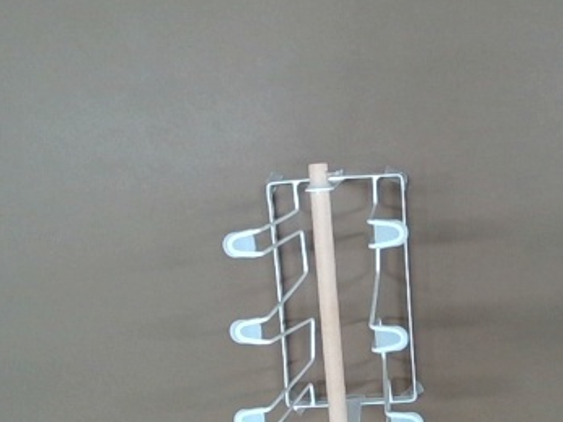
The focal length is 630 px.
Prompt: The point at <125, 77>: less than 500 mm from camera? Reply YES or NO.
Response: NO

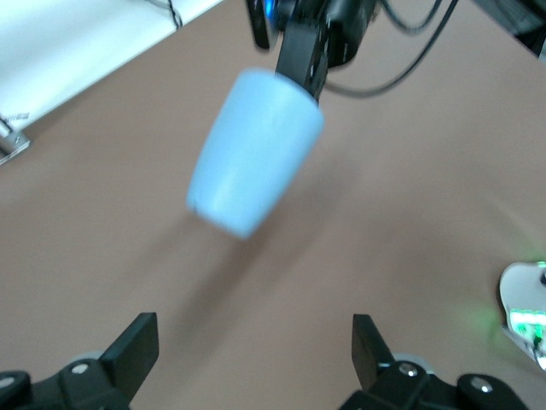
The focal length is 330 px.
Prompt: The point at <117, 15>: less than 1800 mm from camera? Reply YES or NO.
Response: YES

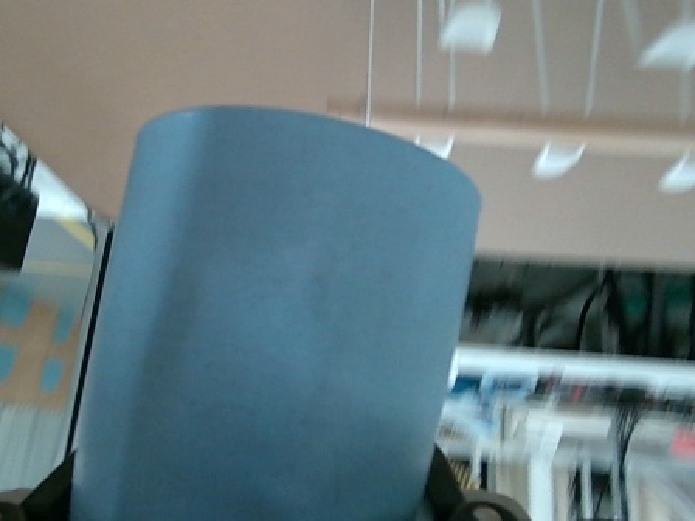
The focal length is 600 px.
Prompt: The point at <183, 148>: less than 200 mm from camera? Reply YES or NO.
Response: YES

